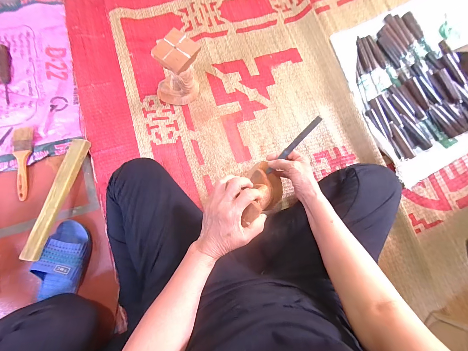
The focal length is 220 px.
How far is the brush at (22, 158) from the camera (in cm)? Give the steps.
Edges: (24, 127), (19, 200)
Real size parallel to the image plane ~ 18.1 cm
Size in pixels = sqrt((24 - 19)**2 + (200 - 127)**2) = 73 px
Distance from the camera = focal length * real size / size in pixels = 220 * 18.1 / 73 = 54.5 cm
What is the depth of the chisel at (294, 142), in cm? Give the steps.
Edges: (320, 116), (266, 173)
Real size parallel to the image plane ~ 17.0 cm
Size in pixels = sqrt((320 - 266)**2 + (173 - 116)**2) = 79 px
Distance from the camera = focal length * real size / size in pixels = 220 * 17.0 / 79 = 47.3 cm
